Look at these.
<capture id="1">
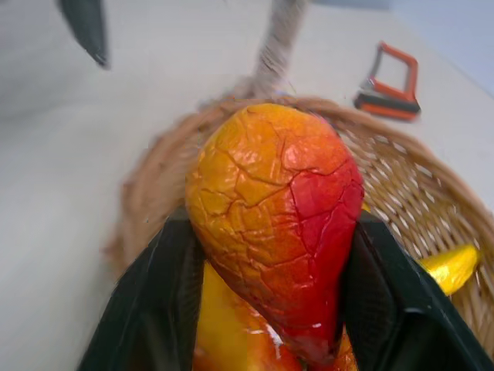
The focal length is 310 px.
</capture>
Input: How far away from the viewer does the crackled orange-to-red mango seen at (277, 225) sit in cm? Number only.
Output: 6.6
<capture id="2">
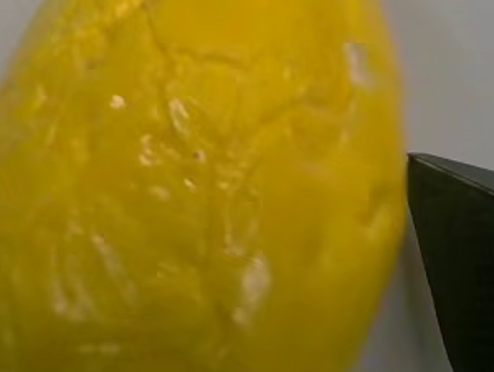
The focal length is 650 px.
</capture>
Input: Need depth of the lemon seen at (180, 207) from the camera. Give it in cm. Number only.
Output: 6.1
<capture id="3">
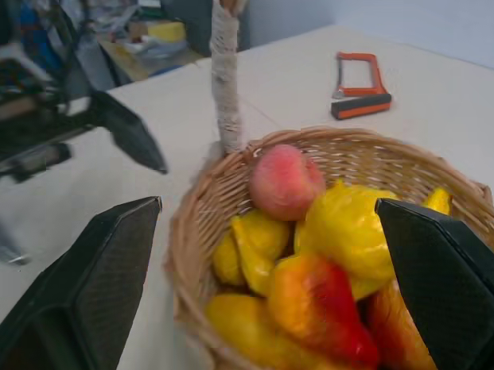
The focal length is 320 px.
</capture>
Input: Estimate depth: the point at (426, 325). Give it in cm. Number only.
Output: 7.6
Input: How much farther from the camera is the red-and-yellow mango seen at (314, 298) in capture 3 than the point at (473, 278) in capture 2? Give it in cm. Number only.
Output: 8.1
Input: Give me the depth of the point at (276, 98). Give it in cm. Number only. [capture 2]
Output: 6.6
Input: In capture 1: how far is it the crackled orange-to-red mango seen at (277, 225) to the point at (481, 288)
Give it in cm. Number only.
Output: 16.5
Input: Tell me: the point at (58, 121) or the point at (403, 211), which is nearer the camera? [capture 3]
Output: point at (403, 211)
